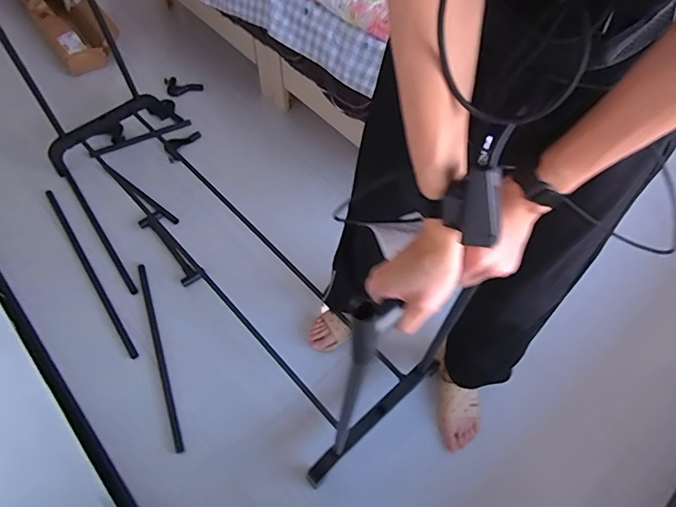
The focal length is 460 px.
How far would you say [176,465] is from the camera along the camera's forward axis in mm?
1138

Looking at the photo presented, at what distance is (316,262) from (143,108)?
861 mm

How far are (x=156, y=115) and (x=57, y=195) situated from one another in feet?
1.47

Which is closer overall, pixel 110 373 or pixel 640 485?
pixel 110 373

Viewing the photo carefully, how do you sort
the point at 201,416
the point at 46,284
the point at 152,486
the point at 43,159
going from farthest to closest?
the point at 43,159, the point at 46,284, the point at 201,416, the point at 152,486

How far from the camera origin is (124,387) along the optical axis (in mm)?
1248

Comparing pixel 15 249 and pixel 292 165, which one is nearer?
pixel 15 249

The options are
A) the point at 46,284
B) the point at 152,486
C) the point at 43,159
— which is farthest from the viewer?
the point at 43,159

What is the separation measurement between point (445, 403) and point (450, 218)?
2.983ft

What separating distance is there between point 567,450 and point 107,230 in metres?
1.76

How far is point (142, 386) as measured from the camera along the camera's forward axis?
1.25 m

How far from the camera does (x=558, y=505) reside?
1.55 metres

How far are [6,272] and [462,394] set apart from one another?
1.38 meters

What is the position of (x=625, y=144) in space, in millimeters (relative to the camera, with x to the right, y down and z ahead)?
(248, -94, 397)

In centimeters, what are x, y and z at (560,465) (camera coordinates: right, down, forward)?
(79.8, 76.4, 164.9)

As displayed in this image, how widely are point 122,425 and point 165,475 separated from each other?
0.18 metres

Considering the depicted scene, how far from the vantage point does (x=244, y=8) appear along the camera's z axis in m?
1.48

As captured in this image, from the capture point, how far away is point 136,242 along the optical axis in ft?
4.78

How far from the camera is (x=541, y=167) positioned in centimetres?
44.8

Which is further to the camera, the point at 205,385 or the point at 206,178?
the point at 206,178

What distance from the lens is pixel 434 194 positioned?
0.41 meters

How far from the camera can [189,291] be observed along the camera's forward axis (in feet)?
4.52

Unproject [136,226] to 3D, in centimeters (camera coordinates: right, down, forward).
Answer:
(-65.2, -8.8, 148.6)
